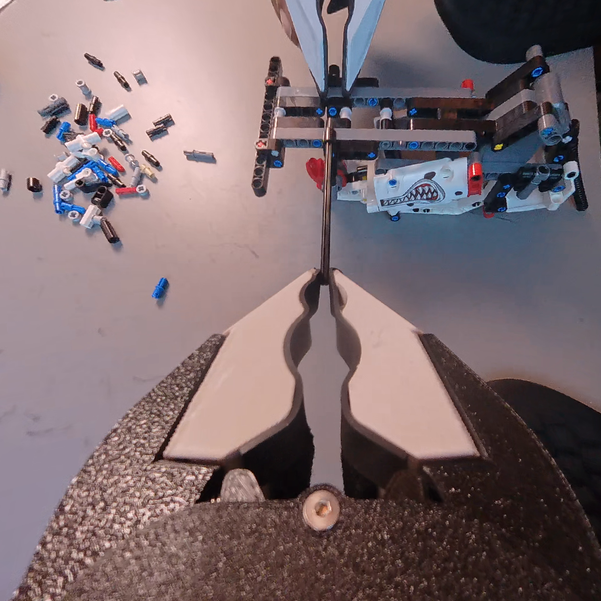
**Estimate how far from the lens the spot at pixel (x=86, y=1) is. Answer in inches.**
13.1

**How far from the camera would you say the spot at pixel (x=309, y=279) is? Answer in inches.**
5.0

**From the viewpoint of this shot, is the spot at pixel (x=103, y=240) under 5 in away? Reply YES or NO.**
NO.

**How far away does the spot at pixel (x=331, y=83) sit from the point where this was shot? Answer in inches.**
7.7

**What's the camera depth reading for the spot at pixel (x=33, y=174)? Answer in inches.**
10.9

**Compute the depth of the spot at pixel (x=420, y=108) in camera coordinates. Answer in inches.**
7.3

